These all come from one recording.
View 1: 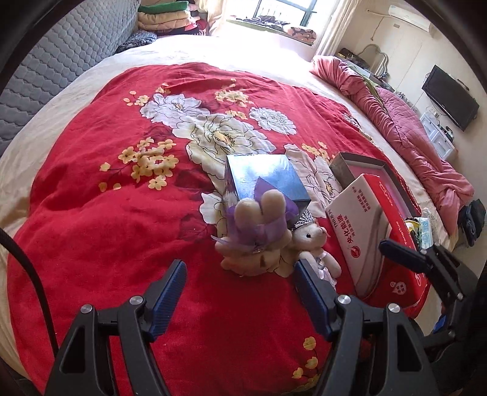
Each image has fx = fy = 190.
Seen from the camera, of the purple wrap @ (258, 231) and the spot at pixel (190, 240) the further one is the spot at pixel (190, 240).
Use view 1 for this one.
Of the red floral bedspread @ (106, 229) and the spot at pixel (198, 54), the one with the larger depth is the spot at pixel (198, 54).
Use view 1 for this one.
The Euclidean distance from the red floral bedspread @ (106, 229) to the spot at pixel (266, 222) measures 164 mm.
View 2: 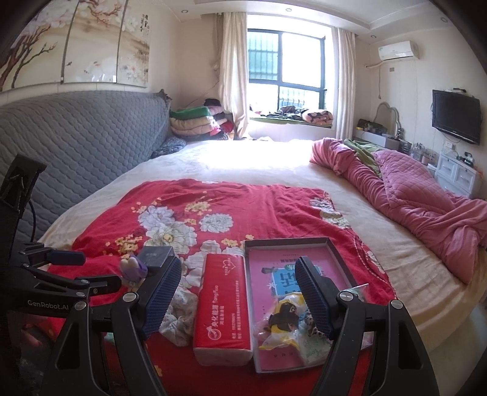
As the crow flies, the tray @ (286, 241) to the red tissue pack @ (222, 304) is 259 mm.
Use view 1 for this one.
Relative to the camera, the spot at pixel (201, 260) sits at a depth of 185 mm.
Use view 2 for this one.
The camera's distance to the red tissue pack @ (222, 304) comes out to 233 mm.
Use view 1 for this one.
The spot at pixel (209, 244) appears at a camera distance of 196 mm.
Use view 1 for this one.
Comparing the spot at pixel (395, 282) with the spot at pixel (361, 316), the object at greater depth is the spot at pixel (395, 282).
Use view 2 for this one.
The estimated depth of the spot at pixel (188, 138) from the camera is 1866 mm.
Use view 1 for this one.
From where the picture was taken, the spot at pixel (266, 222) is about 139 mm away.
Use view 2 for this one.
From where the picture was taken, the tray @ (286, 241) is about 447 mm away.
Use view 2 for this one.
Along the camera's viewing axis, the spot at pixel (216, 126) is 1960 mm out.
